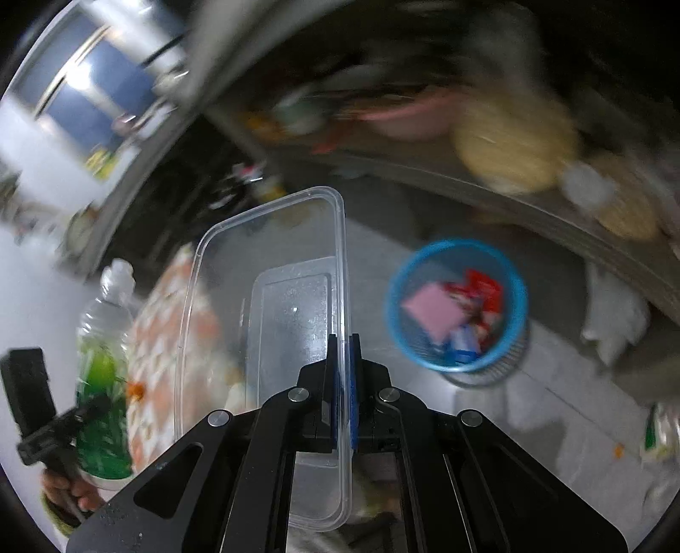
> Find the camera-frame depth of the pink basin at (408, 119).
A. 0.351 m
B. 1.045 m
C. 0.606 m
A.
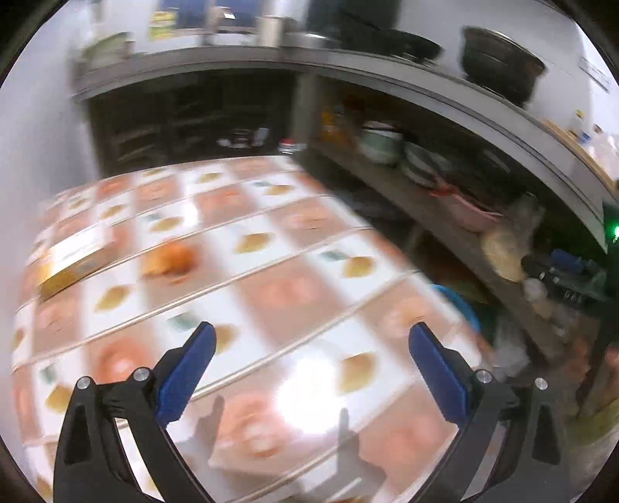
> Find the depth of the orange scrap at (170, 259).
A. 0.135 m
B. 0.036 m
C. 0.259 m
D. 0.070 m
C.
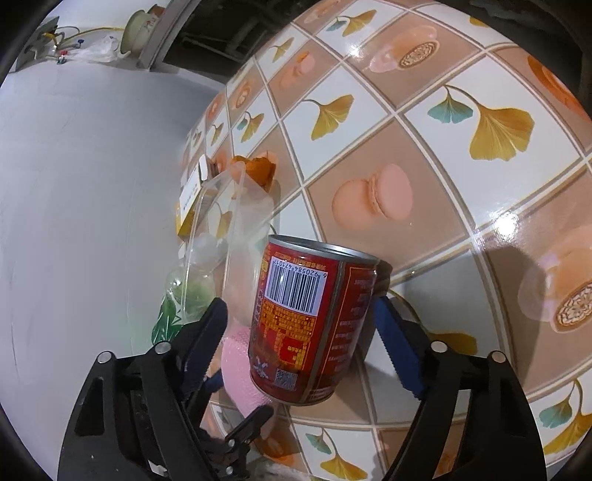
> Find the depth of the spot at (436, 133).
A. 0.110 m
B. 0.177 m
A.
